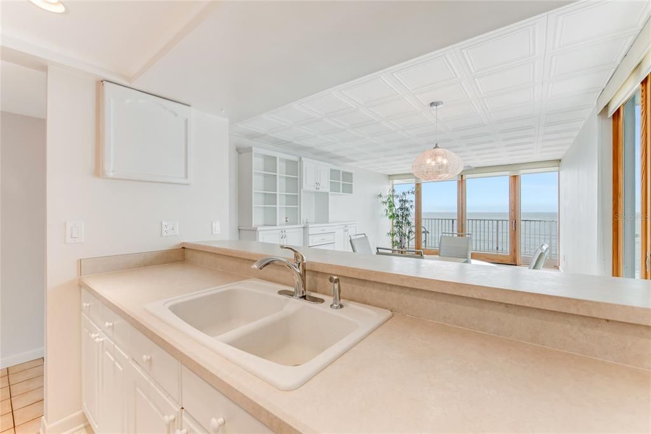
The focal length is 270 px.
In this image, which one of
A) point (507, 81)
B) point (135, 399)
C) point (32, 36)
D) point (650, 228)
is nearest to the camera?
point (135, 399)

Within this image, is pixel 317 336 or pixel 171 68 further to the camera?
pixel 171 68

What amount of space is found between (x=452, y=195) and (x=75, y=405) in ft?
23.5

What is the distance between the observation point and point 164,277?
1.64 m

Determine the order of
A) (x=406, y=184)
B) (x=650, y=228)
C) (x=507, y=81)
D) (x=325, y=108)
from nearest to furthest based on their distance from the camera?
(x=650, y=228)
(x=507, y=81)
(x=325, y=108)
(x=406, y=184)

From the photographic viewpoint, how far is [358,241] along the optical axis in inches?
143

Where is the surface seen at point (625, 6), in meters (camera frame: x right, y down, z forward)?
(1.62, -1.14, 1.48)

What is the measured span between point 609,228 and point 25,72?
458 centimetres

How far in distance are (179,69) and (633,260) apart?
3.43 metres

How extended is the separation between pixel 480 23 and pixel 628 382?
135 centimetres

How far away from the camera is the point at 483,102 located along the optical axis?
274cm

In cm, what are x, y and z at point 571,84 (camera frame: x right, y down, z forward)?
(212, -114, 237)

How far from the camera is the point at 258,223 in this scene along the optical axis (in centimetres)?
400

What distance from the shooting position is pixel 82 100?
167cm

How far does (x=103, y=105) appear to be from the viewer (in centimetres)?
169

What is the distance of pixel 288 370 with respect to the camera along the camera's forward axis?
0.66 meters

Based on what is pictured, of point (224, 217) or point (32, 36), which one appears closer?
point (32, 36)

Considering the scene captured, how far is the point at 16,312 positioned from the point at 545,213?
836 centimetres

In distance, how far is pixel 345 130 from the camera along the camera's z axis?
11.9 ft

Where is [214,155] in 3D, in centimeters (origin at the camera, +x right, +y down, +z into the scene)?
(-93, -51, 230)

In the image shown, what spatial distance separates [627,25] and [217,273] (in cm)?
289

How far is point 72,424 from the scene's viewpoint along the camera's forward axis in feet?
5.37
